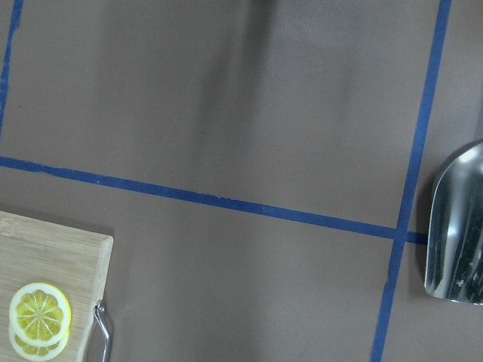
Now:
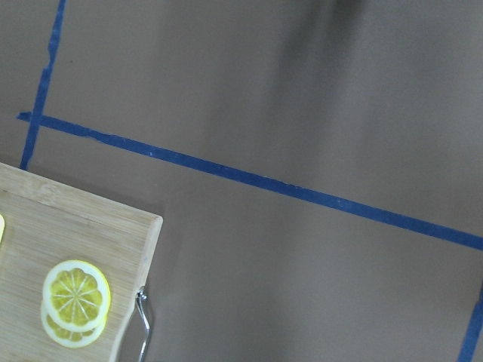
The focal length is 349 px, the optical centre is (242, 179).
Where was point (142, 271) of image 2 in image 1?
[97, 287]
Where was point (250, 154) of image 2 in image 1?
[185, 175]
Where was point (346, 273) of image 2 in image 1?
[276, 269]
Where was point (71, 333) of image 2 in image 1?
[38, 349]
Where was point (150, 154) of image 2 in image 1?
[97, 182]
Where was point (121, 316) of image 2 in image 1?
[82, 328]
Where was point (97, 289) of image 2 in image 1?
[58, 306]
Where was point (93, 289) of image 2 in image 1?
[54, 307]
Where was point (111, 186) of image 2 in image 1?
[64, 214]
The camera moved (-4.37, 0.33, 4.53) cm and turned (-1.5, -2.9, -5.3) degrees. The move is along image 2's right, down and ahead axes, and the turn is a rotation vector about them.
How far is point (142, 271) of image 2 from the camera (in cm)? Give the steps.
Same point in image 1: (97, 287)
Lens distortion: small
Without the rotation = (97, 287) rotated by (1.5, 2.9, 5.3) degrees = (110, 262)
Parallax in x = 110 − 142 = -32 px
Pixels from centre = 110 − 242 = -132 px
Depth = (focal length × move right − pixels from centre × move ahead) ÷ parallax = (349 × (-4.37) − (-132) × 4.53) ÷ (-32) = (-1525.13 − (-597.96)) ÷ (-32) = -927.17 ÷ (-32) = 29.0 cm
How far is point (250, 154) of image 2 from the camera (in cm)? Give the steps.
Same point in image 1: (185, 175)
Lens distortion: small
Without the rotation = (185, 175) rotated by (1.5, 2.9, 5.3) degrees = (204, 162)
Parallax in x = 204 − 250 = -46 px
Pixels from centre = 204 − 242 = -38 px
Depth = (focal length × move right − pixels from centre × move ahead) ÷ parallax = (349 × (-4.37) − (-38) × 4.53) ÷ (-46) = (-1525.13 − (-172.14)) ÷ (-46) = -1352.99 ÷ (-46) = 29.4 cm
